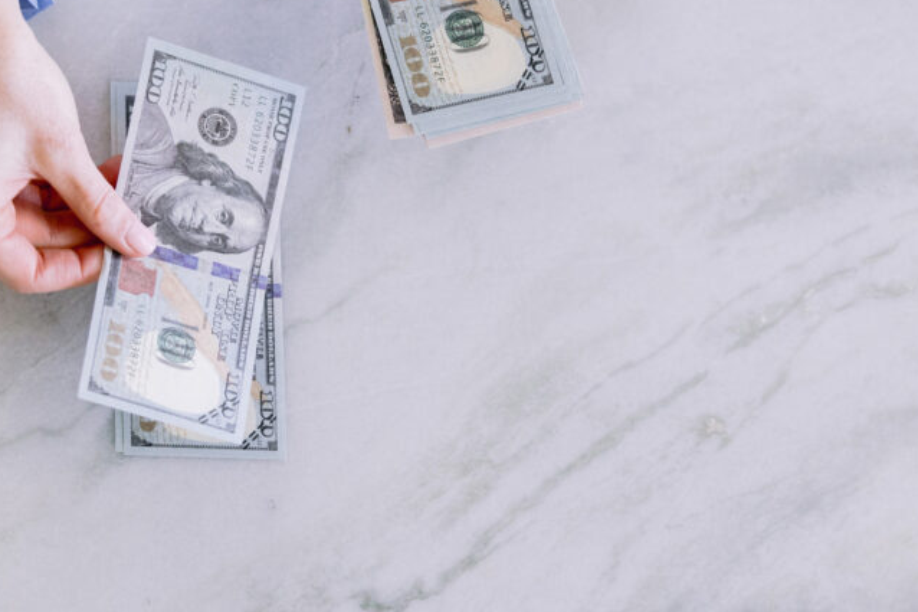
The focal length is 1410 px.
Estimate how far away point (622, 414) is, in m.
0.62
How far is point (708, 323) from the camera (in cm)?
63.0
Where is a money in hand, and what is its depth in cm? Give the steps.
Position in the image: (202, 245)
Edge pixels: (167, 422), (219, 59)
Apparent size = sqrt((219 - 167)**2 + (422 - 59)**2) = 367 px
Real size ~ 15.3 cm
Depth = focal length * real size / apparent size = 1410 * 15.3 / 367 = 58.8 cm
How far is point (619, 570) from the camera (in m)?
0.61
